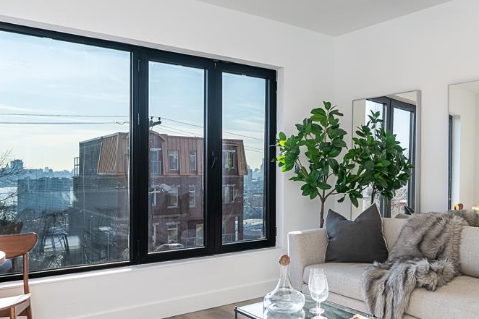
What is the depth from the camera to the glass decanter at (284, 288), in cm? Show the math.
Opposite edges: (284, 253), (284, 314)
Physical size across the view ≈ 32.2 cm
Size in pixels = 314 − 253 = 61 px
Focal length ≈ 460 px
Distance = focal length × physical size ÷ size in pixels = 460 × 32.2 ÷ 61 = 242.8 cm
